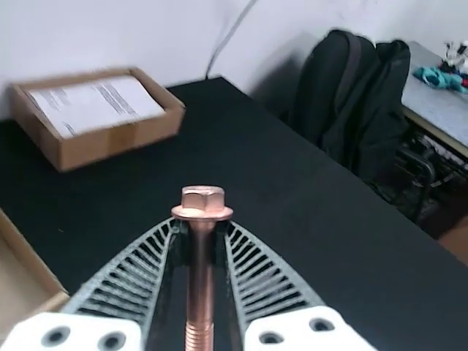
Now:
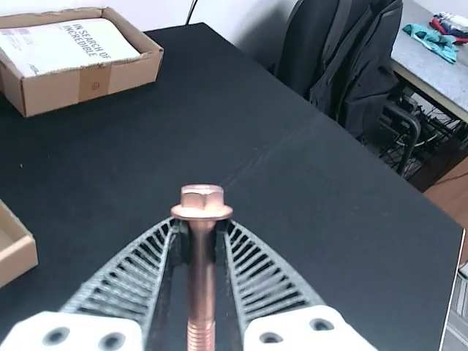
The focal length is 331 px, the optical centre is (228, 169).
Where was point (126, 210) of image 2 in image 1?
hidden
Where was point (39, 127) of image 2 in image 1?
[70, 181]
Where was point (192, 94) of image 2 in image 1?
[211, 146]
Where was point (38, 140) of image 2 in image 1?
[69, 193]
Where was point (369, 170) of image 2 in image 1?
[383, 219]
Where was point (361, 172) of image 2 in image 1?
[375, 222]
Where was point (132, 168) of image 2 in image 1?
[155, 220]
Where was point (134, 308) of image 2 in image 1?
on the gripper
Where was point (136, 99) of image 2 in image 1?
[159, 152]
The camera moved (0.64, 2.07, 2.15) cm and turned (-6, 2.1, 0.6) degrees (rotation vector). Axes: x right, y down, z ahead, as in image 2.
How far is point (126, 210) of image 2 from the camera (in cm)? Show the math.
In image 1: hidden, so can't triangulate
Depth by eye ~ 32.8 cm
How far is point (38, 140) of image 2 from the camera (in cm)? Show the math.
In image 1: (69, 193)
Lens distortion: small
Without the rotation = (69, 193) rotated by (6, -2.1, -0.6) degrees = (54, 160)
Disparity in y = 160 - 140 = 20 px
Pixels from centre = 160 - 169 = -9 px
Depth = (focal length * move down - pixels from centre * move ahead) / disparity = (331 * 2.07 - (-9) * 2.15) / 20 = (685.17 - (-19.35)) / 20 = 704.52 / 20 = 35.2 cm
